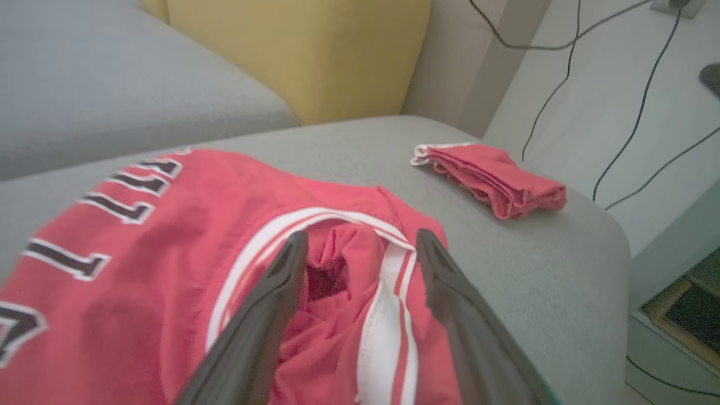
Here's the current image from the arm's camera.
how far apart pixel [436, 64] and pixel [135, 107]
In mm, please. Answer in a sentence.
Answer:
I get 647 millimeters.
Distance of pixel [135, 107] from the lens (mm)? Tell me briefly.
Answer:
Maybe 413 millimeters.
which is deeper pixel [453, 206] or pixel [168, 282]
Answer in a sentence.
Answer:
The more distant is pixel [453, 206].
